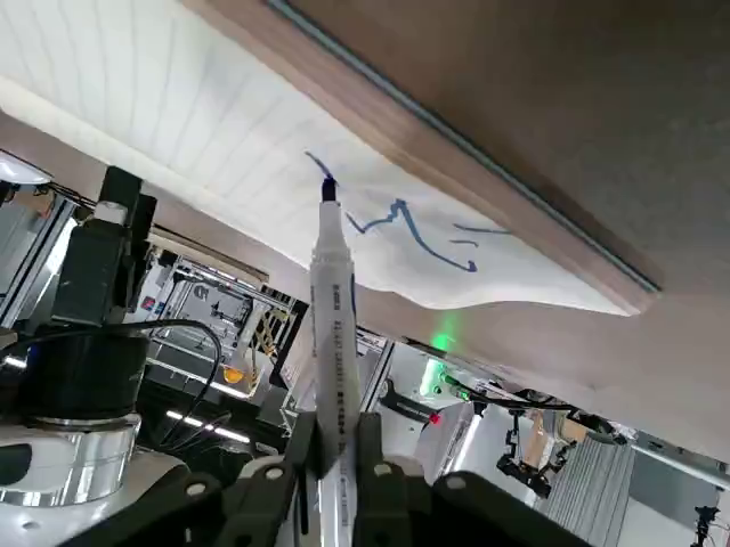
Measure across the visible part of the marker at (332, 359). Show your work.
Actual span ≈ 1.2 cm
Endpoints: (316, 360), (355, 359)
Span in the image = √((355 − 316)² + (360 − 359)²) = 39 px
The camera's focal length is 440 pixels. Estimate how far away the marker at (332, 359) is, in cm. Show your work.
Distance = focal length × actual span / span in the image = 440 × 1.2 / 39 = 13.5 cm
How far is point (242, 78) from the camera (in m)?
0.095
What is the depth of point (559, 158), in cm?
9.0
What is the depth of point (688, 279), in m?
0.118
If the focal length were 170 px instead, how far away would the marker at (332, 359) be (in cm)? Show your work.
Distance = focal length × actual span / span in the image = 170 × 1.2 / 39 = 5.2 cm
